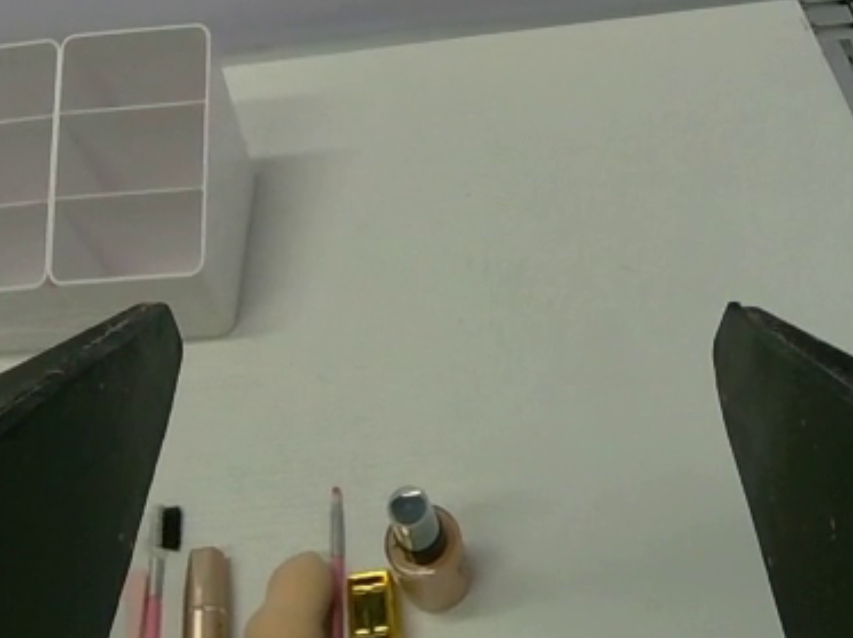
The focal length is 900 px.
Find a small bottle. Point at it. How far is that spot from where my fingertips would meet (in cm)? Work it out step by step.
Where the fingertips would meet: at (440, 324), depth ~ 14.9 cm
Small bottle: at (426, 538), depth ~ 39.5 cm
Ahead = object depth - fingertip depth = 39.5 - 14.9 = 24.6 cm
Right of the fingertips ~ -0.6 cm
Down from the fingertips ~ 12.9 cm
Distance = sqrt(ahead**2 + right**2 + down**2) = sqrt(24.6**2 + (-0.6)**2 + 12.9**2) = 27.8 cm
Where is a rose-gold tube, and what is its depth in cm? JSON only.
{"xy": [206, 584], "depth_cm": 45.5}
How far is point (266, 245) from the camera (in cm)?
61.3
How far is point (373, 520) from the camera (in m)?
0.484
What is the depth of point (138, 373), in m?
0.132
